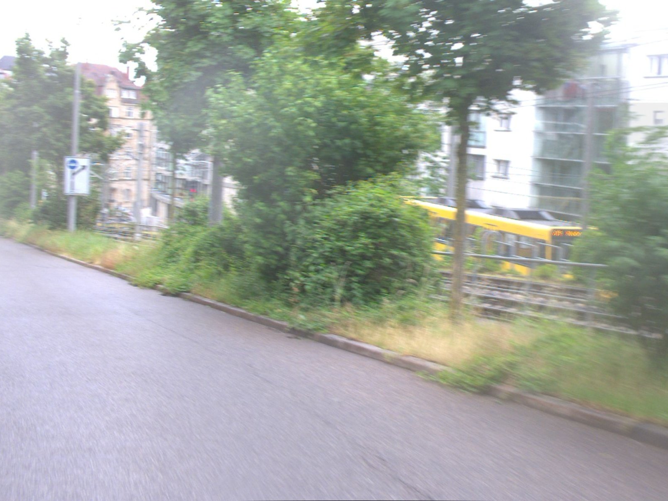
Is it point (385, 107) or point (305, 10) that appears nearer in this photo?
point (385, 107)

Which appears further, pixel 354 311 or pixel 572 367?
pixel 354 311

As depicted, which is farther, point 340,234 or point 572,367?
point 340,234

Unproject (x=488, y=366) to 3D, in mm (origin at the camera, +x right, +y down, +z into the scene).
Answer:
(1338, 1001, 12360)

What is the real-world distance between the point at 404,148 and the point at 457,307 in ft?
14.8

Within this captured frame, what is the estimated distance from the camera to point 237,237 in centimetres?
2565

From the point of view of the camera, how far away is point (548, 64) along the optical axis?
49.2 ft

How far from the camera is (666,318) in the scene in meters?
11.2

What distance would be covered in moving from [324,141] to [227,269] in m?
5.71

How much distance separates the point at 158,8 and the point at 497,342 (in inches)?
525

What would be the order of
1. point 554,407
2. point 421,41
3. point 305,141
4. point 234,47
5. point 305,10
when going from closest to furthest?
point 554,407
point 421,41
point 305,141
point 234,47
point 305,10

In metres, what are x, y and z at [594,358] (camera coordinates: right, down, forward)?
(2.10, 0.86, 11.49)

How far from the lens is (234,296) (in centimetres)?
2374

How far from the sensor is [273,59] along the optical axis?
24641 mm

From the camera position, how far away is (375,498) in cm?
791

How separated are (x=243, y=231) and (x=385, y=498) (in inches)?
711

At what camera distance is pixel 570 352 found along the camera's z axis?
38.0ft

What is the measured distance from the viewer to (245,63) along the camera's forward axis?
960 inches

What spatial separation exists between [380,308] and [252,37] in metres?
8.59

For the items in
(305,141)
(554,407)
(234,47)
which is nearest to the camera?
(554,407)

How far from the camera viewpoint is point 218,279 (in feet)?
83.4

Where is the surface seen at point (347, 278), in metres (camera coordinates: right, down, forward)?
(0.17, 0.35, 18.18)

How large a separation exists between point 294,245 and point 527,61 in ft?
21.9
